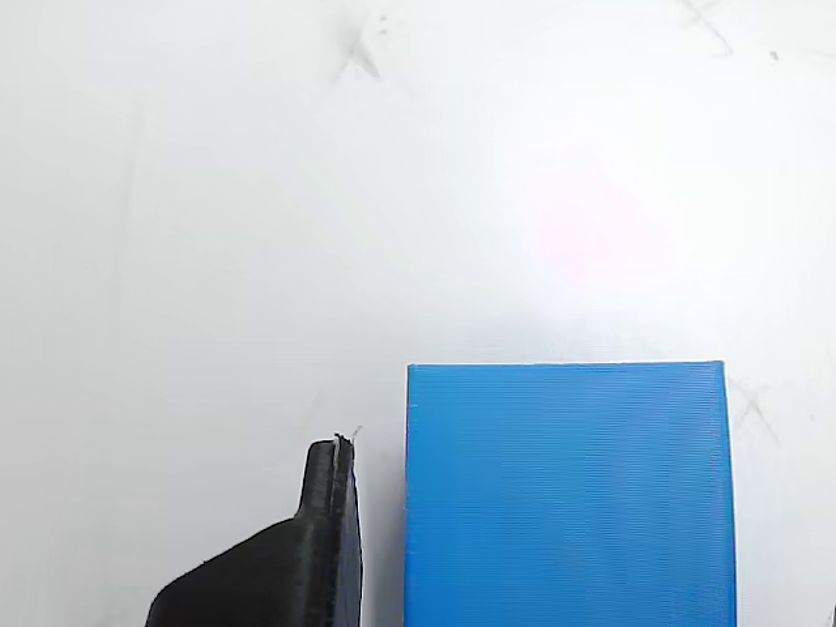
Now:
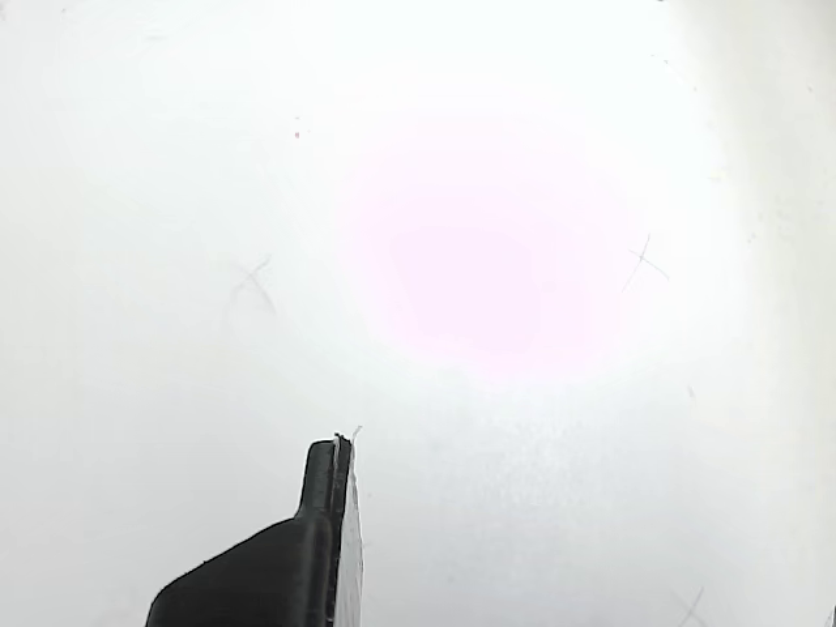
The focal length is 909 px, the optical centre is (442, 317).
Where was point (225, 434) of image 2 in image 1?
out of view
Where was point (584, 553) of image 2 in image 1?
out of view
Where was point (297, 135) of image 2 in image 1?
out of view
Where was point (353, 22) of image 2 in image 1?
out of view
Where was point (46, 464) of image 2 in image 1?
out of view
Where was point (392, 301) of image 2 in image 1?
out of view
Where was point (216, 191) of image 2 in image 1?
out of view
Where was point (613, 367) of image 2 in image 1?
out of view
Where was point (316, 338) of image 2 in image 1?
out of view
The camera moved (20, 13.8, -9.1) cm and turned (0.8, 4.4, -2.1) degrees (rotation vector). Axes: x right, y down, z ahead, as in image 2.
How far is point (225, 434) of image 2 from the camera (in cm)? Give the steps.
Same point in image 1: out of view, so can't triangulate
Depth ≈ 24.7 cm
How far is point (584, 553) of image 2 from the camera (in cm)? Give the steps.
Same point in image 1: out of view, so can't triangulate
Depth ≈ 24.2 cm
